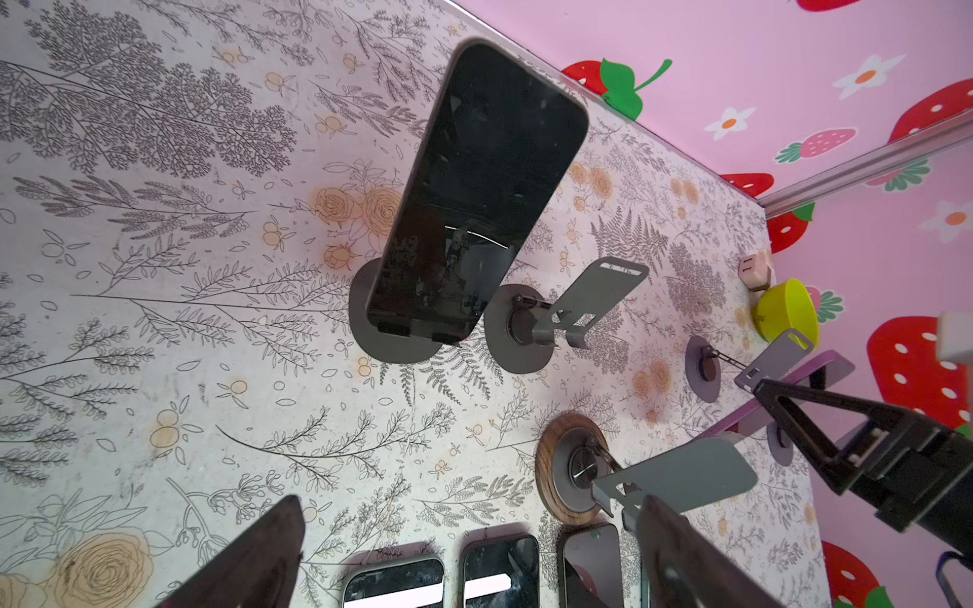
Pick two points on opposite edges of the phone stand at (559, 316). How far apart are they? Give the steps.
True size ≈ 11.9 cm
Opposite edges: (486, 337), (621, 299)
Apparent size = sqrt((621 - 486)^2 + (337 - 299)^2) = 140 px
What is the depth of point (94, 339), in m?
0.191
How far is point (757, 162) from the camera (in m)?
0.616
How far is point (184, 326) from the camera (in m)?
0.211
